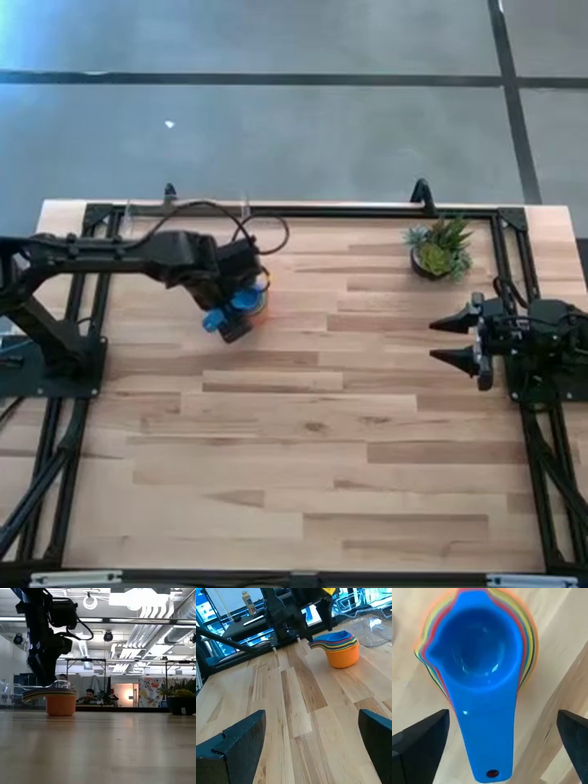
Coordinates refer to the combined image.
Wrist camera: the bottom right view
- What's the distance between pixel (x=584, y=656) and the blue handle at (x=485, y=746)? Give it in m. Digits only.
= 0.140
- What is the distance between the camera and pixel (x=400, y=681)? Give it in m. Digits only.
= 0.179
- am i right that pixel (x=559, y=715) is further from camera than pixel (x=416, y=754)
= Yes.
- How far is pixel (x=426, y=624) from where the picture was taken? Give it in m. Digits only.
= 0.172
